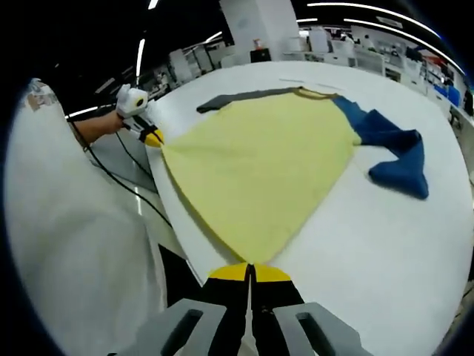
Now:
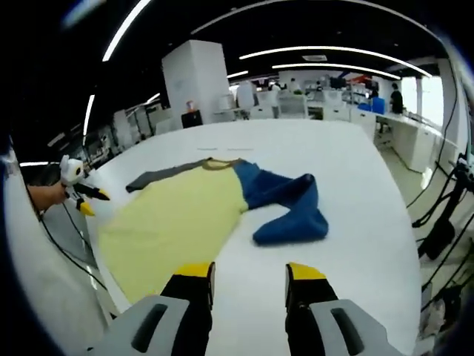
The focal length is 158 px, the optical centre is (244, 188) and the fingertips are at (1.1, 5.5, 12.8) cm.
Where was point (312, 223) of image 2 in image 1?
[419, 179]
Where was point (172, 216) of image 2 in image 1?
[266, 134]
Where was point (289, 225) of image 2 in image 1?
[403, 172]
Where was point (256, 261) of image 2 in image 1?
[375, 198]
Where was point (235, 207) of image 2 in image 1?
[346, 138]
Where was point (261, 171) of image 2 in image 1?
[370, 111]
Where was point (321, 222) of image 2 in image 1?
[424, 182]
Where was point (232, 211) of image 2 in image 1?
[344, 140]
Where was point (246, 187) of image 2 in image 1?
[354, 122]
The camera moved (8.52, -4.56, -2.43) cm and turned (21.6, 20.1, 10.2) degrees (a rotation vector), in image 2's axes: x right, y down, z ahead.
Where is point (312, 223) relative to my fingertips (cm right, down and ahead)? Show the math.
Same point in image 1: (419, 179)
Lens distortion: too large to triangulate
Estimated depth ~ 20.7 cm
Right of the camera ~ 9.7 cm
Down from the camera ~ 5.0 cm
From the fingertips = (right, down, depth) - fingertips = (9.7, 5.0, 20.7) - (1.1, 5.5, 12.8) = (8.6, -0.5, 7.9) cm
Between the fingers? no
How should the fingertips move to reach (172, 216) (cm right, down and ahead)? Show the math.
Same point in image 1: (266, 134)
Lens distortion: too large to triangulate
Estimated depth ~ 29.8 cm
Right of the camera ~ -14.9 cm
Down from the camera ~ 5.6 cm
From the fingertips = (right, down, depth) - fingertips = (-14.9, 5.6, 29.8) - (1.1, 5.5, 12.8) = (-16.0, 0.1, 17.0) cm
Between the fingers? no
